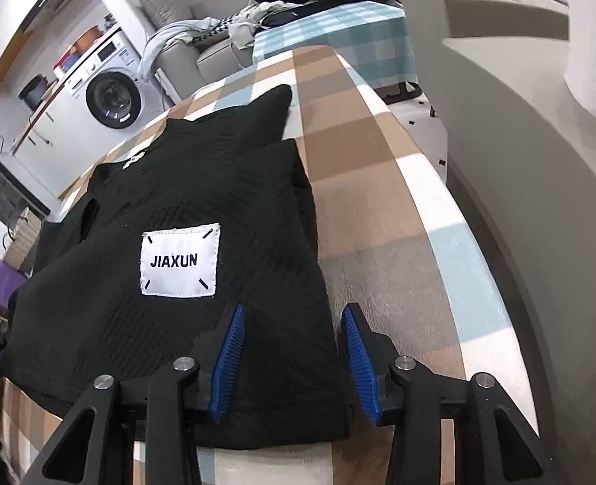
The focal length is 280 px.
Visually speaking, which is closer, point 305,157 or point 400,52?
point 305,157

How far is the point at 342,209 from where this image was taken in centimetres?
18.9

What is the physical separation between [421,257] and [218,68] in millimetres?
1897

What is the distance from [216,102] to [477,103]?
386mm

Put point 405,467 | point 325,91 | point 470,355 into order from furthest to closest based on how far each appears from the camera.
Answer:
point 325,91
point 470,355
point 405,467

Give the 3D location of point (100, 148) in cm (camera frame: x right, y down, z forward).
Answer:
(-188.7, -90.1, 206.0)

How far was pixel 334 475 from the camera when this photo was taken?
0.326 feet

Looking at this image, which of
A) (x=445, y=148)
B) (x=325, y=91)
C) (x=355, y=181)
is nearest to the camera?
(x=355, y=181)

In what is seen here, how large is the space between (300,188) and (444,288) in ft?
0.383

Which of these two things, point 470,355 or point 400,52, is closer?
point 470,355

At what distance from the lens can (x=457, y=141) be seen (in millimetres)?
247

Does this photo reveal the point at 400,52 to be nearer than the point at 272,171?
No

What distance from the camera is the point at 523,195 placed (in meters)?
0.148

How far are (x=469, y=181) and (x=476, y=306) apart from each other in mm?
182

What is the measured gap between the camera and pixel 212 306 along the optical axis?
0.164 metres

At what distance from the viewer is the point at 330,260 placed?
0.171 m

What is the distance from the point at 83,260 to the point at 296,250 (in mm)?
224

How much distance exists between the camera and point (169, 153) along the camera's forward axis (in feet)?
1.119

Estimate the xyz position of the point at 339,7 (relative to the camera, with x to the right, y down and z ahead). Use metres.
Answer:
(0.251, -1.353, 1.170)

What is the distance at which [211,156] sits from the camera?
287 mm

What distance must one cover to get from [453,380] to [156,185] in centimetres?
34.2

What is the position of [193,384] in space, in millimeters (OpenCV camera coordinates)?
(-31, 43, 72)

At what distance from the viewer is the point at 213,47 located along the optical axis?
1.498 m
